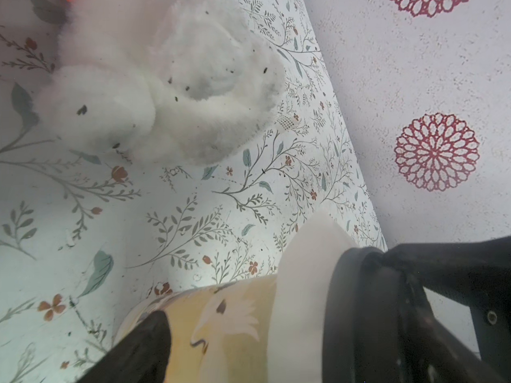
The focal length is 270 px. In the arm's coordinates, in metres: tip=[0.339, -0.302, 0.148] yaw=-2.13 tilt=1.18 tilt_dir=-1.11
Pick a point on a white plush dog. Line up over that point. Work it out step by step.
White plush dog: pixel (157, 46)
Going straight down, the gripper lands at: (114, 315)
Error right in the image: about -0.049 m (as if seen from straight overhead; perspective puts the point's pixel right of the landing spot)
Error up in the image: about 0.116 m
Image right, in the arm's axes = (cos(yaw), sin(yaw)) = (cos(-2.13), sin(-2.13)) = (-0.531, -0.848)
Image up, in the arm's axes = (-sin(yaw), cos(yaw)) = (0.848, -0.531)
Move = error right * image right + error up * image up = -0.049 * (-0.531, -0.848) + 0.116 * (0.848, -0.531) = (0.124, -0.020) m
Target = tip + move = (0.339, -0.302) + (0.124, -0.020) = (0.463, -0.322) m
Length of the move = sqrt(0.124^2 + (-0.020)^2) = 0.126 m
Lined up already (within 0.02 m)? 0.126 >= 0.02, so no
